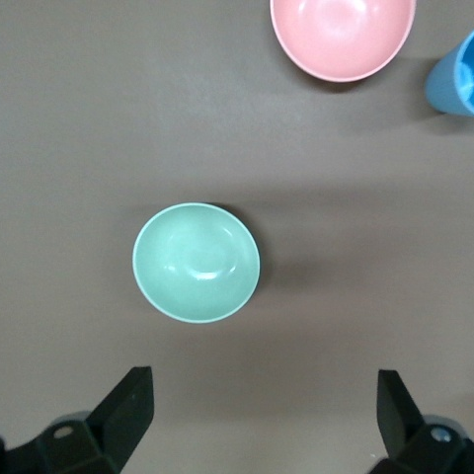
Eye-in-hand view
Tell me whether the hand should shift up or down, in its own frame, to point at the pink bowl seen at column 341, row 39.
up
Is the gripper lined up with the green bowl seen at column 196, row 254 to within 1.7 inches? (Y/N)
N.
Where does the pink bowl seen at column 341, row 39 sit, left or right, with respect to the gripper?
right
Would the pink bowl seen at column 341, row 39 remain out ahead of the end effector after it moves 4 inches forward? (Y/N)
Y.
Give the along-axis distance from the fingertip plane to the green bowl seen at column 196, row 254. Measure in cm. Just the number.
29.4
